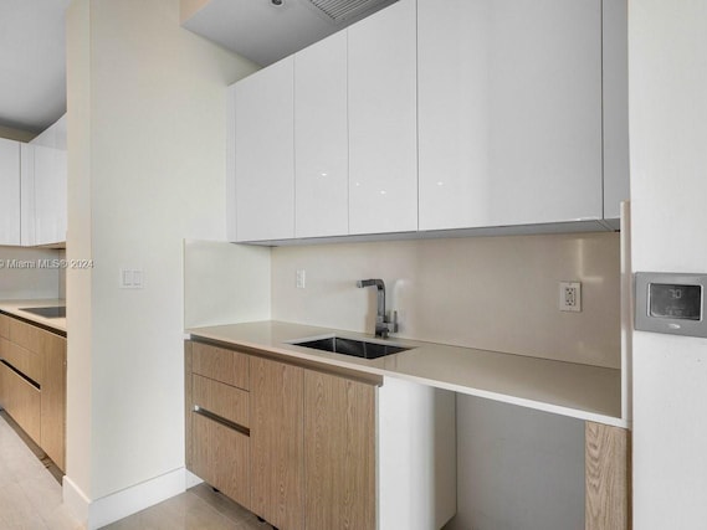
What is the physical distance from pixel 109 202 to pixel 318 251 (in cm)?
109

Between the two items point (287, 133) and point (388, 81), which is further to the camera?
point (287, 133)

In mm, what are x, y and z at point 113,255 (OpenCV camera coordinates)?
(-1150, -47, 1941)

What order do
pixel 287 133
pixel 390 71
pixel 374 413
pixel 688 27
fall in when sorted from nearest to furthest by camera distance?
pixel 688 27, pixel 374 413, pixel 390 71, pixel 287 133

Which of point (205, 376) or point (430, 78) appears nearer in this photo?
point (430, 78)

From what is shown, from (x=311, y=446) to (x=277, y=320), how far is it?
111cm

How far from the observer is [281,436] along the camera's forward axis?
1.71 m

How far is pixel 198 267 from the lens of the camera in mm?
2269

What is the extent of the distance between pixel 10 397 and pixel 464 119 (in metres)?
3.54

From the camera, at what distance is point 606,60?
1.20m

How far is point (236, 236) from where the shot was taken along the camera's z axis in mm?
2369

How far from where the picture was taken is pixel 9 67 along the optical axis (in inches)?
106

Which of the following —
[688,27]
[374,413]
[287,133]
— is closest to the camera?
[688,27]

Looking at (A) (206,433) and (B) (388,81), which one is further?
(A) (206,433)

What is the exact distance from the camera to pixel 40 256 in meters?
3.97

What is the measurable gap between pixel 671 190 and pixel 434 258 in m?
1.08

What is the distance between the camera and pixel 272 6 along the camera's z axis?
2069 millimetres

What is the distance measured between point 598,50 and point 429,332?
48.0 inches

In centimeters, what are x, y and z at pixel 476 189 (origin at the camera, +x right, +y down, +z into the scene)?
(42, -26, 144)

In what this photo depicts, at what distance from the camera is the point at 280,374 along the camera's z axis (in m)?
1.71

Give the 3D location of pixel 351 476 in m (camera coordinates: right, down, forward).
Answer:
(-0.01, 0.75, 1.47)

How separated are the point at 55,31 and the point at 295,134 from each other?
1623 millimetres

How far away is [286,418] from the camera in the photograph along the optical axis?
1.69 meters
